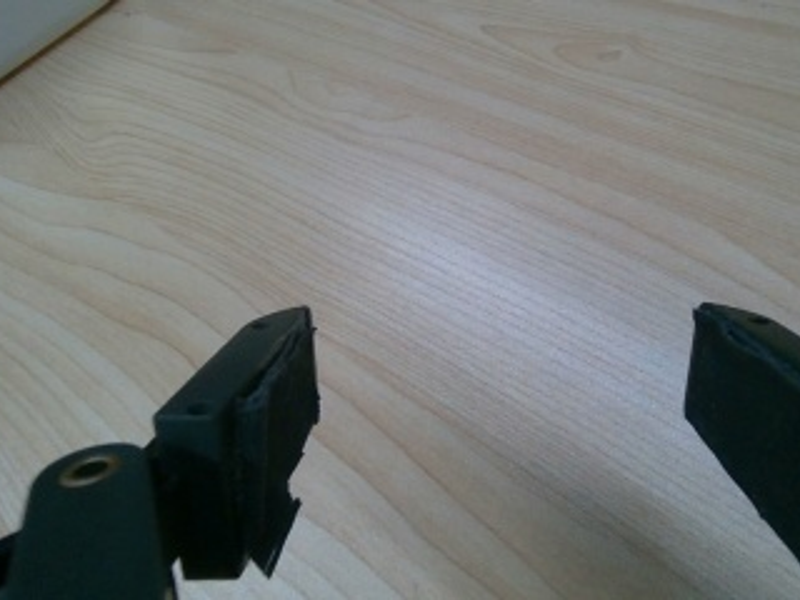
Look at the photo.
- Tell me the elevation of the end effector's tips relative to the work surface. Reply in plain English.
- The drop is 0.05 metres.
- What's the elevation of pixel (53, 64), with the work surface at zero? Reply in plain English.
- It's 0.00 metres up.
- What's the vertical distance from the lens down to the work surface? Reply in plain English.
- It's 0.15 metres up.
